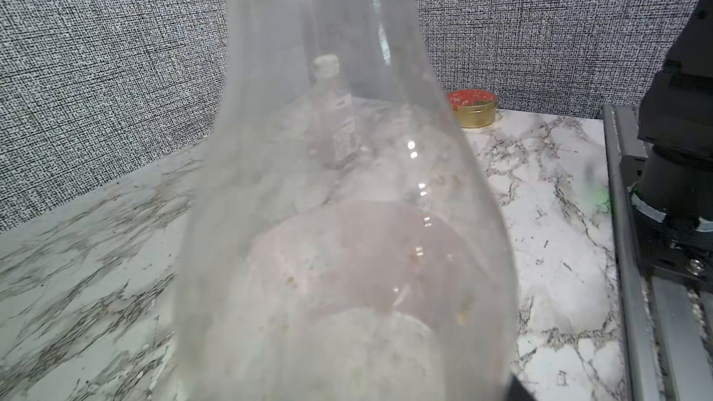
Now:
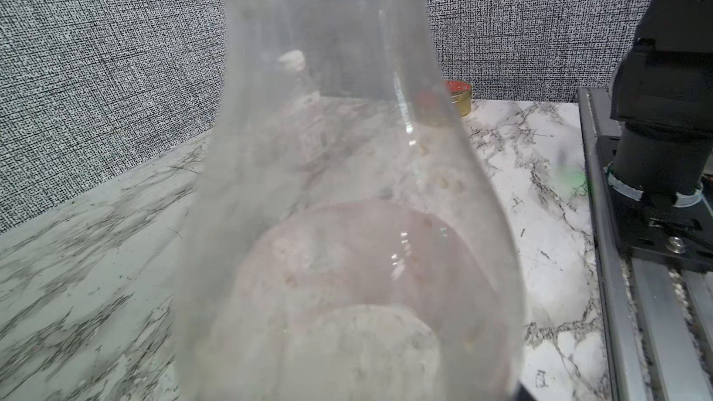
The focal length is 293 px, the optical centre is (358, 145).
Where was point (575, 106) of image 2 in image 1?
[600, 122]
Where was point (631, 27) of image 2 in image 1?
[663, 48]
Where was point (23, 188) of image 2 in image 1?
[73, 167]
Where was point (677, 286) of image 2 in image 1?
[695, 306]
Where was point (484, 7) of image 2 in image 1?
[514, 19]
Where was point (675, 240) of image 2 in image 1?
[695, 263]
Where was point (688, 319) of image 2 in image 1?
[703, 337]
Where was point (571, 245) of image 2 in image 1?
[592, 259]
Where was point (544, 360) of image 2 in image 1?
[565, 362]
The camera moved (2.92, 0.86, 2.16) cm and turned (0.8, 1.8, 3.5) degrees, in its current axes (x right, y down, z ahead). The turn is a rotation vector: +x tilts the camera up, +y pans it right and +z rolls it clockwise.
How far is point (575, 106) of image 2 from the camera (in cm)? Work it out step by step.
Match in image 1: (600, 122)
Lens distortion: small
Without the rotation = (600, 122) rotated by (-0.8, -1.8, -3.5) degrees = (583, 113)
Disparity in x = 583 - 575 = 8 px, too small to triangulate
Estimated depth ≈ 48.9 cm
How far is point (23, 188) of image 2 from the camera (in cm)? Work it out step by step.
Match in image 1: (73, 167)
Lens distortion: small
Without the rotation = (73, 167) rotated by (-0.8, -1.8, -3.5) degrees = (56, 190)
Disparity in x = 56 - 23 = 33 px
Pixels from centre = 56 - 358 = -302 px
Depth = (focal length · move right - pixels from centre · move ahead) / disparity = (293 · 2.92 - (-302) · 2.16) / 33 = (855.56 - (-652.32)) / 33 = 1507.88 / 33 = 45.7 cm
